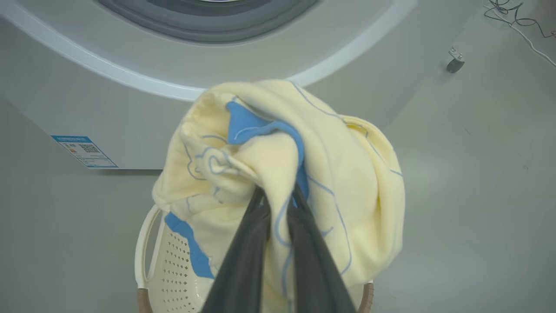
(1) Of the spot at pixel (98, 191) and the washing machine located at (130, 108), which sits deeper in the scene?
(A) the washing machine located at (130, 108) (B) the spot at pixel (98, 191)
Solution: B
(2) Which is at less depth: the blue label located at (85, 151) or the spot at pixel (319, 126)?
(A) the spot at pixel (319, 126) (B) the blue label located at (85, 151)
Solution: A
(3) Let me know the depth of the clothes located at (347, 173).
(A) 118 mm (B) 58 mm
Solution: A
(4) Guess how far the spot at pixel (216, 113) is from the lens.
(A) 202 mm (B) 70 mm (C) 119 mm
Solution: C
(5) Which sits further from the lens, the spot at pixel (282, 114) or the spot at pixel (121, 261)?
(A) the spot at pixel (282, 114) (B) the spot at pixel (121, 261)
Solution: B
(6) The washing machine located at (130, 108) to the blue label located at (85, 151), how far?
(A) 260 mm (B) 174 mm (C) 389 mm
Solution: B
(7) Let me check the distance from the clothes located at (347, 173) to the spot at pixel (319, 126).
(A) 59 mm (B) 31 mm
Solution: B
